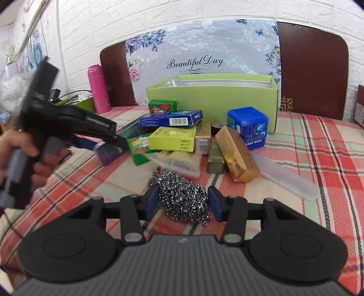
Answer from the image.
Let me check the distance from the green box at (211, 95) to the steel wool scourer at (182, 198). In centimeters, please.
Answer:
23.1
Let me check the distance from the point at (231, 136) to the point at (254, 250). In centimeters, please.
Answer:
18.9
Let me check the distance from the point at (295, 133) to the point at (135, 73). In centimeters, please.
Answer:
51.5
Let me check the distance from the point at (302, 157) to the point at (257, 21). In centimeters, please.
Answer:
34.0
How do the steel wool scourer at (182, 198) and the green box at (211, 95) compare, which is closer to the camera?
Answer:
steel wool scourer
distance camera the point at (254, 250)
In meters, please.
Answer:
0.046
